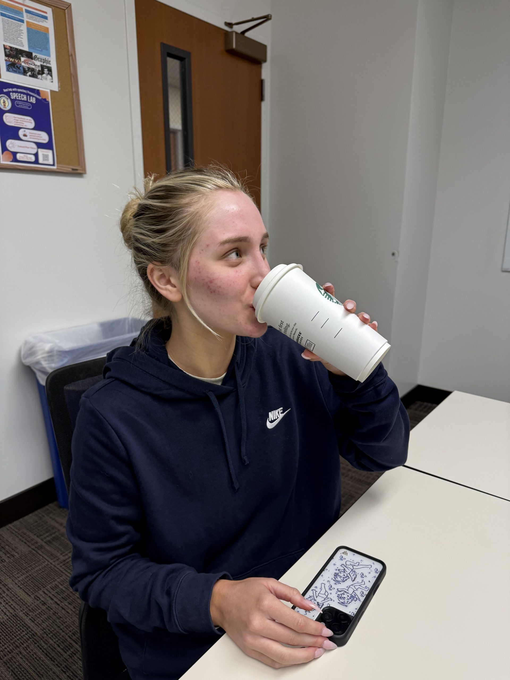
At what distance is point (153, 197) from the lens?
885 mm

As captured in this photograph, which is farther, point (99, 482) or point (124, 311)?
point (124, 311)

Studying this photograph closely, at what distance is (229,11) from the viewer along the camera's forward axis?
2.58 meters

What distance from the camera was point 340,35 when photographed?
2627 mm

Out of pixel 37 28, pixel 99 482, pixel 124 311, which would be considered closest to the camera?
pixel 99 482

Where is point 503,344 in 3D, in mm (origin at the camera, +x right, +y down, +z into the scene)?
(1466, 26, 2779)

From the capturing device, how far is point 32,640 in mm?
1448

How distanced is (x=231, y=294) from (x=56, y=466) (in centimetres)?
162

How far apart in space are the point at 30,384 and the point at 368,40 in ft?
8.00

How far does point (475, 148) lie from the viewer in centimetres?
270

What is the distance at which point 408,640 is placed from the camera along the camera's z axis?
23.8 inches

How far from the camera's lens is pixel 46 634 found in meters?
1.47

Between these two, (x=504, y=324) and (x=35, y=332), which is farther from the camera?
(x=504, y=324)

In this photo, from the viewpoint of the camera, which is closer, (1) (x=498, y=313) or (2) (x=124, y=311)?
(2) (x=124, y=311)

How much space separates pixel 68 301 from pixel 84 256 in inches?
8.4

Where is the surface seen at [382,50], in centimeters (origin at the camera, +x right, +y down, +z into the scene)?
(67, -153, 248)

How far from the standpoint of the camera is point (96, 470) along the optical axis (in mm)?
747

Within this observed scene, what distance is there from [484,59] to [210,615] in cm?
305

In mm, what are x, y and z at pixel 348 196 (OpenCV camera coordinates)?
(550, -850, 2781)

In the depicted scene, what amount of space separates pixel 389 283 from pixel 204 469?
7.00 feet

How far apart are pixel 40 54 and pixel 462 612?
2.15 metres

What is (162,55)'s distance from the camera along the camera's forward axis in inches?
89.6

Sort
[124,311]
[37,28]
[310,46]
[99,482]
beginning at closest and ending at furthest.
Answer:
[99,482], [37,28], [124,311], [310,46]
